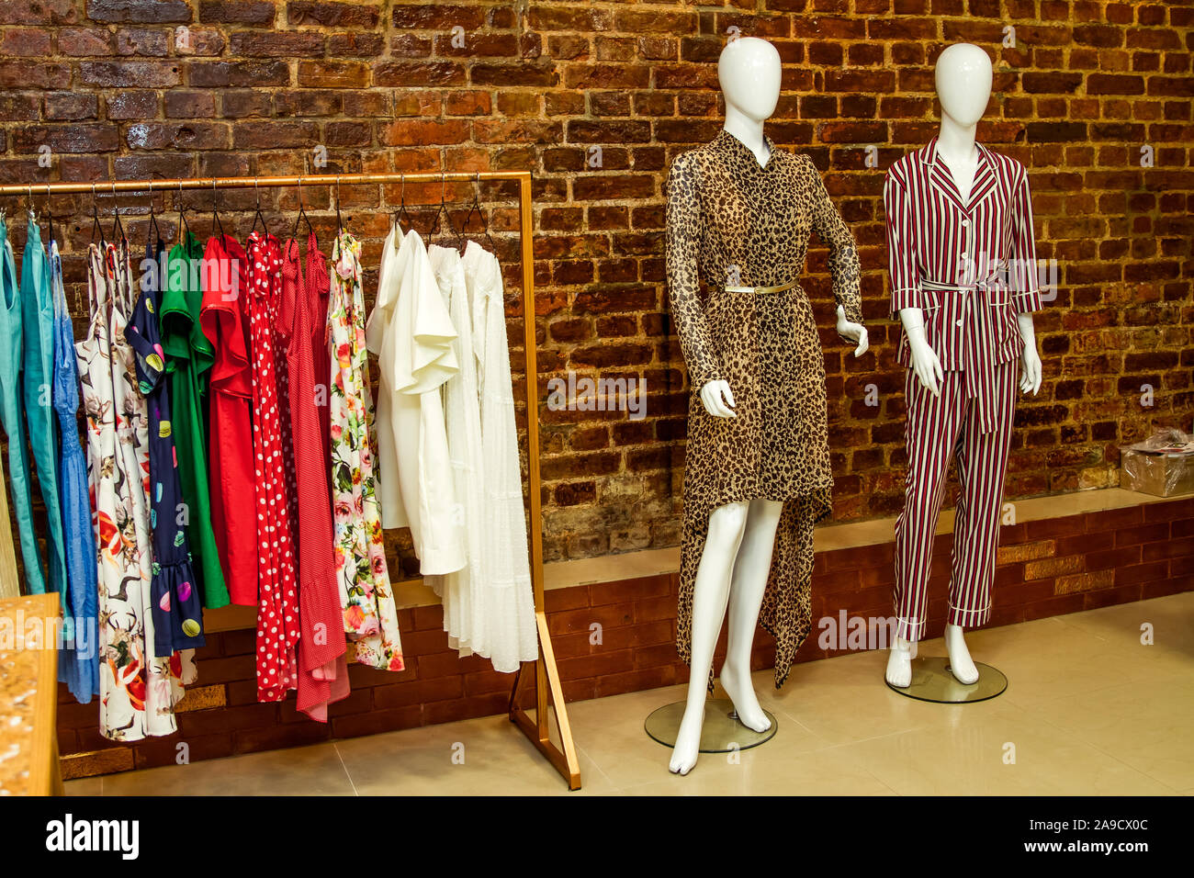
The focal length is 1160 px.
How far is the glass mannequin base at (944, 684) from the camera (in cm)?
345.1
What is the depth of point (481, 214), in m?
3.36
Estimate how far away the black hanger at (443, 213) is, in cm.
331.8
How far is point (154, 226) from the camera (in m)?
3.04
